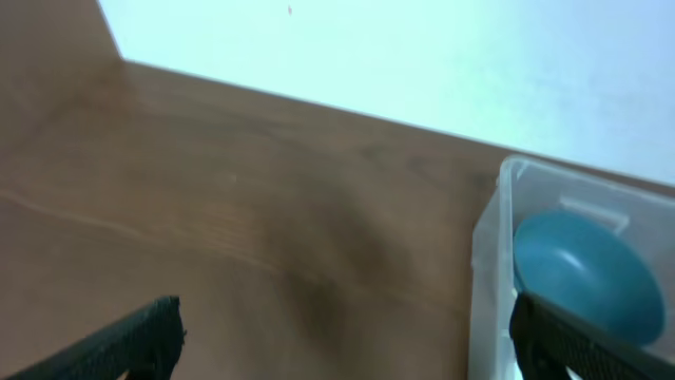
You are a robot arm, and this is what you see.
Query: The container at (540,186): how far in front of the fingers, along the direction the hand points in mm?
Result: 334
Query: Which direction and how far sideways to align the fingertips with the container at (540,186) in mm? Count right as positive.
Result: 264
